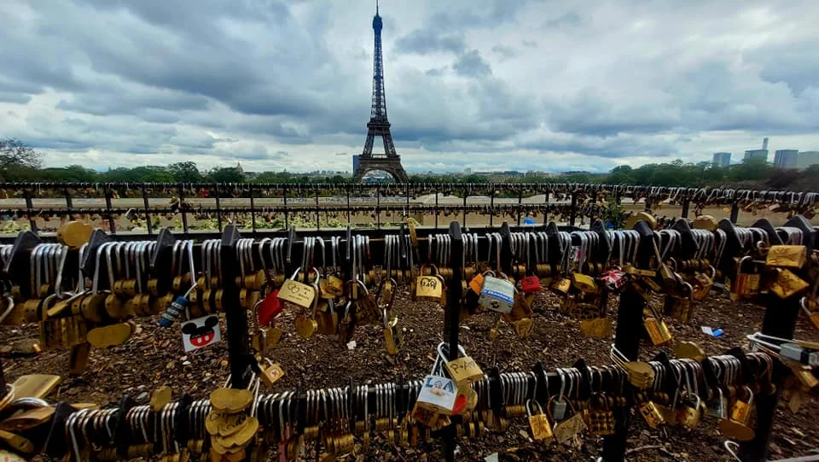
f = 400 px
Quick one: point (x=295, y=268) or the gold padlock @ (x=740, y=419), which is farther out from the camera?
the gold padlock @ (x=740, y=419)
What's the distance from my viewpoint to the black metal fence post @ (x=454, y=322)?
60.8 cm
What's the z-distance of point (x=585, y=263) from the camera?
60.6 cm
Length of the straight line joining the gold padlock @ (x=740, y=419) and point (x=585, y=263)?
39.5 cm
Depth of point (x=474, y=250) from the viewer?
58.5 cm
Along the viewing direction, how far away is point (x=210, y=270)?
52.1 cm
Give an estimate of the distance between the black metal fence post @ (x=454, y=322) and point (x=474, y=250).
11.6 cm
